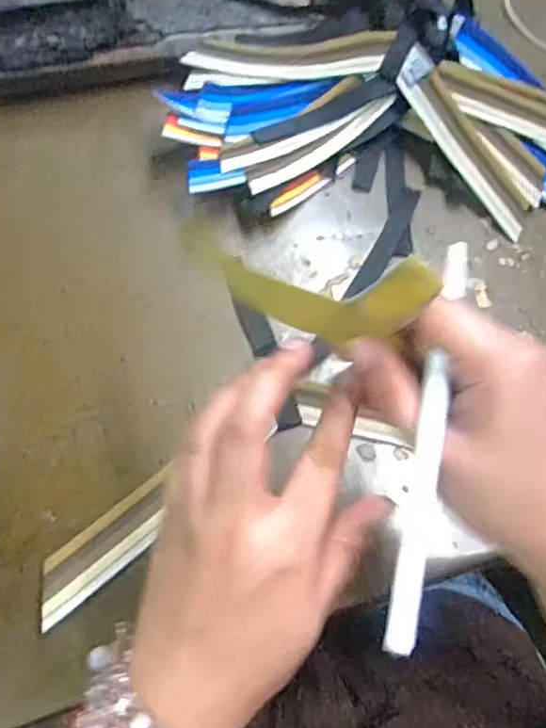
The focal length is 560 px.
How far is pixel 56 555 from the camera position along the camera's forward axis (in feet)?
1.081

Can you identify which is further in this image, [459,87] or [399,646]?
[459,87]

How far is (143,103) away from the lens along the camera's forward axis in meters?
0.462

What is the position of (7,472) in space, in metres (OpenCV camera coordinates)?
(-0.166, 0.067, 0.357)

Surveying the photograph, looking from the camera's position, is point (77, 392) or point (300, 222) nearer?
point (77, 392)

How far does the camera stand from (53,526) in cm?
34.2

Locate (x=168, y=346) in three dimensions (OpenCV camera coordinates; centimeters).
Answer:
(-7.3, -1.3, 39.1)

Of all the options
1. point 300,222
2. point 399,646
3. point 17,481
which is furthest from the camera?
point 300,222

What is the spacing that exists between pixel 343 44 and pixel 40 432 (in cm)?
39.0

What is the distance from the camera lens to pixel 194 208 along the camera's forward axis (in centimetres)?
43.6

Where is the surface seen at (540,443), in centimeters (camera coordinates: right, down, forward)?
(9.7, 2.8, 20.2)

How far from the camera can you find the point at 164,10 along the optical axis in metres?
0.487

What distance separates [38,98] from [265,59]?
19.5 cm

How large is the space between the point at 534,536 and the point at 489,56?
430 mm

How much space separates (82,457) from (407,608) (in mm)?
239

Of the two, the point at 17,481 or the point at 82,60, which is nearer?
the point at 17,481

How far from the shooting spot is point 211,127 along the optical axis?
44.1 centimetres

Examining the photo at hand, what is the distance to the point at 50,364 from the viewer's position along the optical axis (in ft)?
1.260

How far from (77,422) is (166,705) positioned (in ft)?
0.656

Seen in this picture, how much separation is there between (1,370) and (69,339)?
4.7 centimetres

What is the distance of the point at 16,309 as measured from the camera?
0.401 metres

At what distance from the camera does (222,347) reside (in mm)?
384

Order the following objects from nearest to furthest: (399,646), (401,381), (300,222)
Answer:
1. (399,646)
2. (401,381)
3. (300,222)
